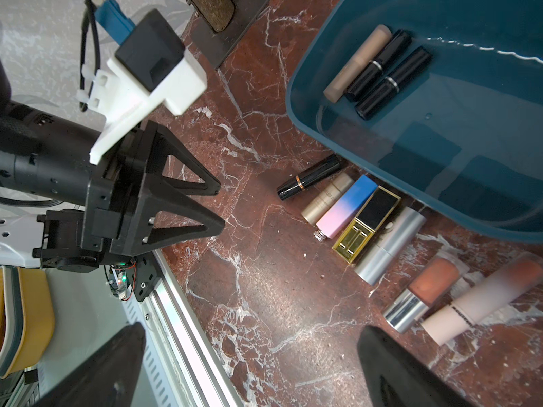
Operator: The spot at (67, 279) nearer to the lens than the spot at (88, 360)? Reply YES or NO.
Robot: NO
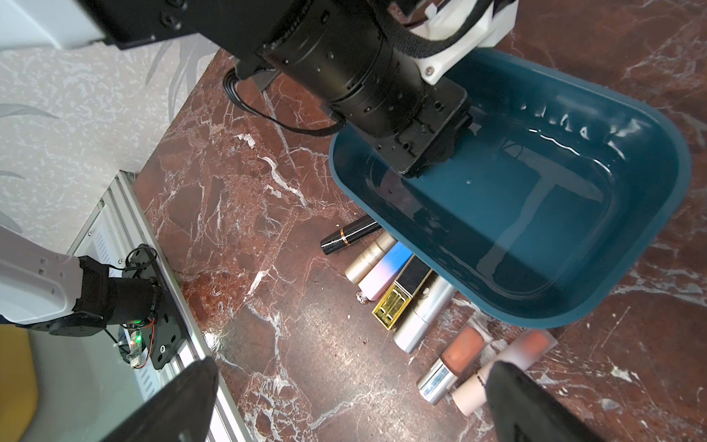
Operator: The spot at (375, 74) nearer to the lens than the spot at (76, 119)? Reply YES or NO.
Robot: YES
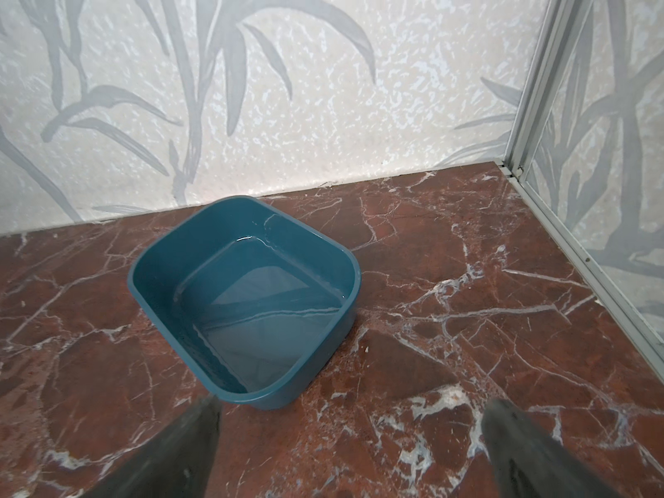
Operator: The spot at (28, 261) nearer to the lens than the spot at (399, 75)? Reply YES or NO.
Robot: NO
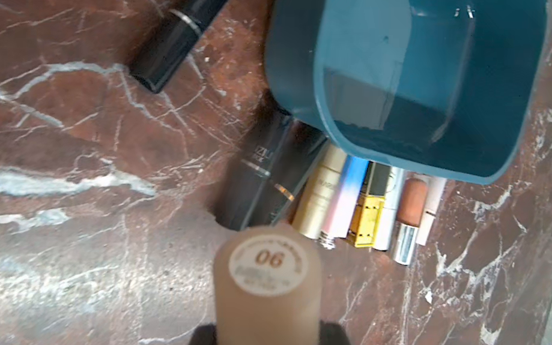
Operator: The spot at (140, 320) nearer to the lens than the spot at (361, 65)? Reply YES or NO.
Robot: YES
